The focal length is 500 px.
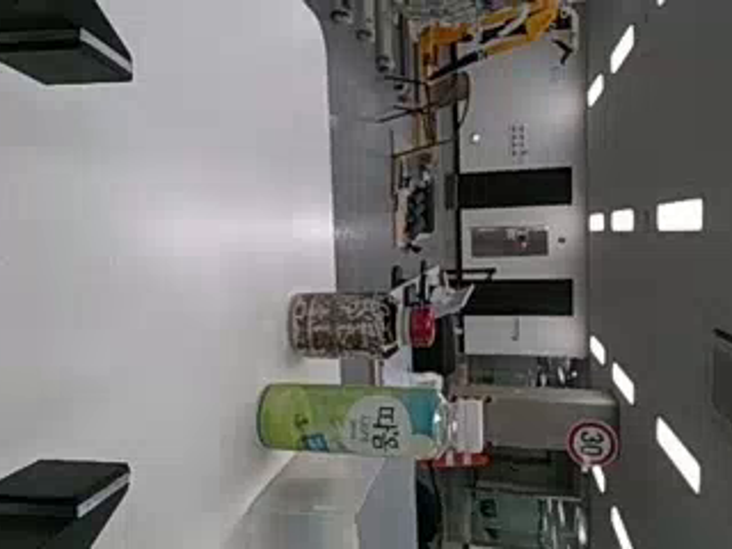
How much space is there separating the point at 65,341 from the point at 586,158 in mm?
8826

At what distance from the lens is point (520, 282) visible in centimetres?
871.6

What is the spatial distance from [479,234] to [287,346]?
28.376 feet

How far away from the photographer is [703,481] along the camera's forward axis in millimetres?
4187

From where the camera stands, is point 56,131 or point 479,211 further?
point 479,211

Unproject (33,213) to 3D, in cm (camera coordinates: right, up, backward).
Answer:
(-14.4, 2.6, -21.5)

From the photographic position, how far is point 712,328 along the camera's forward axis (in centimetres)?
403.3

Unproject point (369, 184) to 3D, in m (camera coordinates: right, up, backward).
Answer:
(0.031, 0.749, -4.102)

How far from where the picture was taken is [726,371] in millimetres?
3778

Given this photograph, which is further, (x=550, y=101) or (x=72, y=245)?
(x=550, y=101)

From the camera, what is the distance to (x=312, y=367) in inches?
20.68

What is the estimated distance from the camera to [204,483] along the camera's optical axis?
0.335 meters

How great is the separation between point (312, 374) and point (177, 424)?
225mm

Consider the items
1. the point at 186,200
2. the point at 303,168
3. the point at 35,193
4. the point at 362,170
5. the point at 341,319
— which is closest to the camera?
the point at 35,193

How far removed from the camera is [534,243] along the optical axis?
8.550 meters

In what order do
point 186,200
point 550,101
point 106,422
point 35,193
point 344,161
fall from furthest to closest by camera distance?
point 550,101
point 344,161
point 186,200
point 106,422
point 35,193

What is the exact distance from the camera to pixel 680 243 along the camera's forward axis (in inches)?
184.12

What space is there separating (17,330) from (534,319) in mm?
9098

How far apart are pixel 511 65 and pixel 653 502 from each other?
6.676 metres

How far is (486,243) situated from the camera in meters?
8.805

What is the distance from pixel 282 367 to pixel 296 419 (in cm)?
7.2

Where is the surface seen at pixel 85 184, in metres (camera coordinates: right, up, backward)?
(-0.137, 0.044, -0.243)
